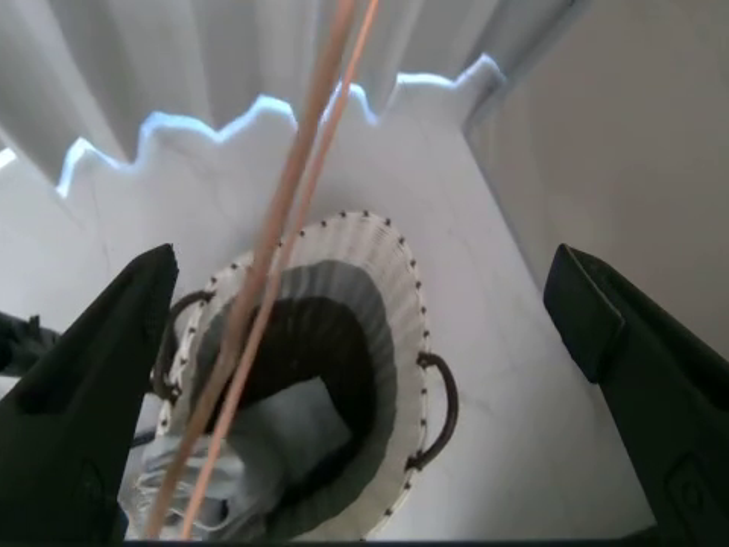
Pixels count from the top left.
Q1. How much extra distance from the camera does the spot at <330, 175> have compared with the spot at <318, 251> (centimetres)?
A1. 43.0

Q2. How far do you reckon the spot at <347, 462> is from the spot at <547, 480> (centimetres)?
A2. 49.3

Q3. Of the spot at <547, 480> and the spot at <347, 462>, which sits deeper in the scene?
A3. spot at <547, 480>

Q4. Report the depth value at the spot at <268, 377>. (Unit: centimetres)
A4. 100.9

